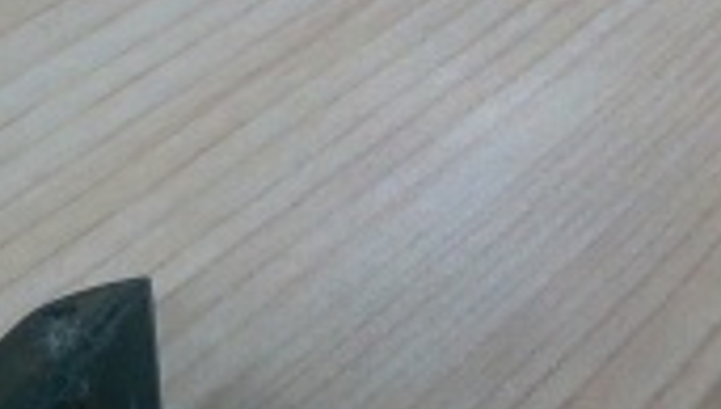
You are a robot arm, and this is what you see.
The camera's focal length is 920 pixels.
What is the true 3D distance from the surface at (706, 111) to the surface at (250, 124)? approx 6.3cm
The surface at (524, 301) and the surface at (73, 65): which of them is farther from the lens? It would be the surface at (73, 65).
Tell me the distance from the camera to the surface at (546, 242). Estimated at 11.5cm.
